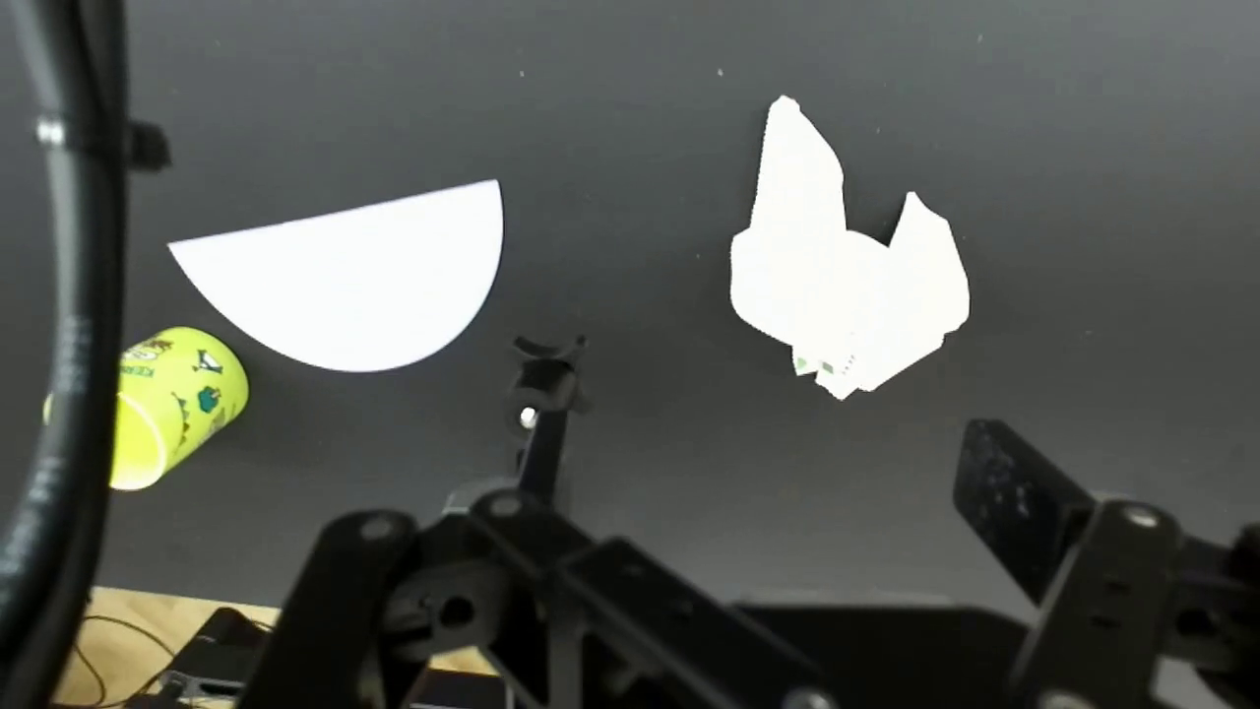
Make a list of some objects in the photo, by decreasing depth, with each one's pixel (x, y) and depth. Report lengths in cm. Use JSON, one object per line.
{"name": "white paper semicircle", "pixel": [391, 285], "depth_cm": 51.8}
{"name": "yellow-green cup", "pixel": [179, 386], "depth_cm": 51.2}

